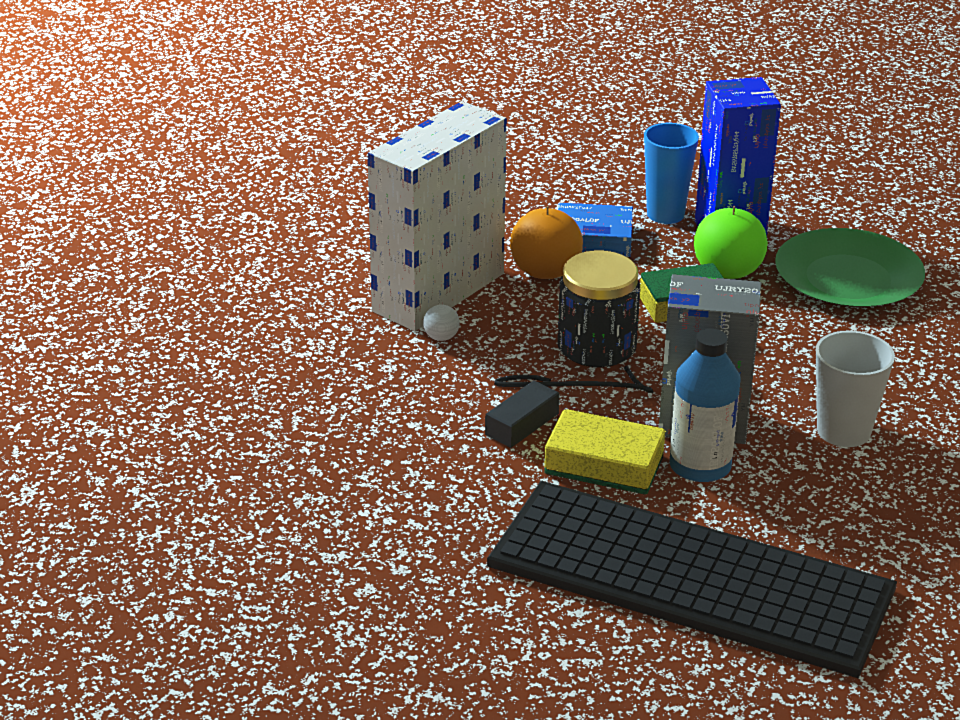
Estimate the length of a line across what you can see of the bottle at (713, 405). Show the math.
Physical size ≈ 6.1 cm
Opposite edges: (674, 402), (737, 408)
Apparent size = √((737 − 674)² + (408 − 402)²) = 63 px
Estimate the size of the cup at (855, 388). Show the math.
Physical size ≈ 11.7 cm
Opposite edges: (855, 331), (855, 446)
Apparent size = 446 − 331 = 115 px
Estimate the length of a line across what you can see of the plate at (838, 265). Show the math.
Physical size ≈ 16.9 cm
Opposite edges: (776, 258), (924, 275)
Apparent size = √((924 − 776)² + (275 − 258)²) = 149 px
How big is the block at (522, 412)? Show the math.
Physical size ≈ 8.5 cm
Opposite edges: (490, 436), (554, 390)
Apparent size = √((554 − 490)² + (436 − 390)²) = 79 px
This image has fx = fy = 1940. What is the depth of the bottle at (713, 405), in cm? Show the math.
Distance from the camera = focal length × physical size / apparent size = 1940 × 6.1 / 63 = 187.8 cm
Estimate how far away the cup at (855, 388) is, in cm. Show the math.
Distance from the camera = focal length × physical size / apparent size = 1940 × 11.7 / 115 = 197.4 cm
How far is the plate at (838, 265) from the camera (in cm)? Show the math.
Distance from the camera = focal length × physical size / apparent size = 1940 × 16.9 / 149 = 220.0 cm
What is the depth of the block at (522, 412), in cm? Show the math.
Distance from the camera = focal length × physical size / apparent size = 1940 × 8.5 / 79 = 208.7 cm
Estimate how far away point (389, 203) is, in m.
2.09
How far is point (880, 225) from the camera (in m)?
2.36
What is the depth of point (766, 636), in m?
1.73
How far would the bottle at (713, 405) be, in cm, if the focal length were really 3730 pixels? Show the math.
Distance from the camera = focal length × physical size / apparent size = 3730 × 6.1 / 63 = 361.2 cm
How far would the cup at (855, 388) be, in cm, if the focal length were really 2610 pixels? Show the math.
Distance from the camera = focal length × physical size / apparent size = 2610 × 11.7 / 115 = 265.5 cm
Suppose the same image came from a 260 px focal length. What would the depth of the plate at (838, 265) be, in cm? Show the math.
Distance from the camera = focal length × physical size / apparent size = 260 × 16.9 / 149 = 29.5 cm
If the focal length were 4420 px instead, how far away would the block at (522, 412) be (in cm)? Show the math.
Distance from the camera = focal length × physical size / apparent size = 4420 × 8.5 / 79 = 475.6 cm
